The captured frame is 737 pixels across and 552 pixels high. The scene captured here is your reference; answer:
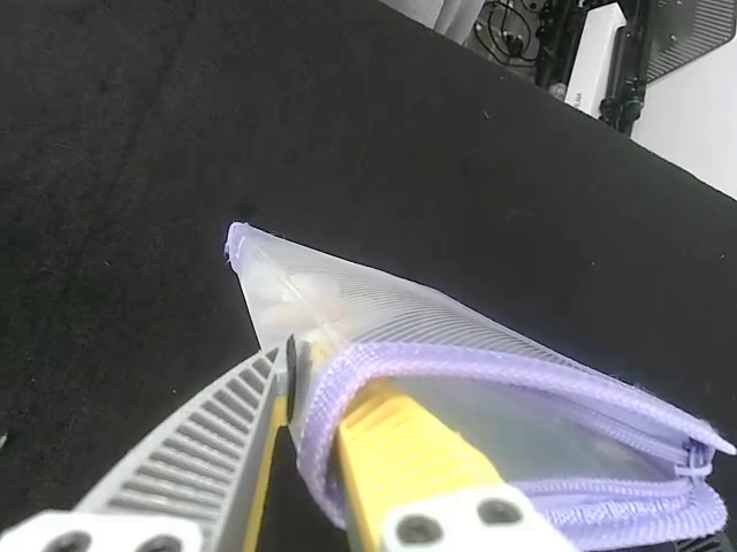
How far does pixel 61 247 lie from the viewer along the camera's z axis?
288 mm

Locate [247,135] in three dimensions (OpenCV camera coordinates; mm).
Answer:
(-67, -83, 326)

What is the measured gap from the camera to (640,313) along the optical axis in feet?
1.274

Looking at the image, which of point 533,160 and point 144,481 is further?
point 533,160

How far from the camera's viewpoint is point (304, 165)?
0.333 m

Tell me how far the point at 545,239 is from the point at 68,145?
311mm

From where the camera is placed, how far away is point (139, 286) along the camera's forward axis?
29.6 cm

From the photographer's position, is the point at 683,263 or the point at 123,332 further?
the point at 683,263

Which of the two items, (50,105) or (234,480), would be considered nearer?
(234,480)

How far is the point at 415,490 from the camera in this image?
0.084m

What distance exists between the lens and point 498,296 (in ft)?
1.176

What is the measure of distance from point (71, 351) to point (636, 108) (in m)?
1.241

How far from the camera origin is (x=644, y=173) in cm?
40.6

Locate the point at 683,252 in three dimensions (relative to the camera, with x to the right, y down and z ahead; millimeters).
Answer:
(254, -13, 407)

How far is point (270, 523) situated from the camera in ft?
0.983

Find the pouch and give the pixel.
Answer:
(483, 345)

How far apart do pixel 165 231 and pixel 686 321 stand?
379 millimetres

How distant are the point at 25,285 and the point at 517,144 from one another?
32.4cm
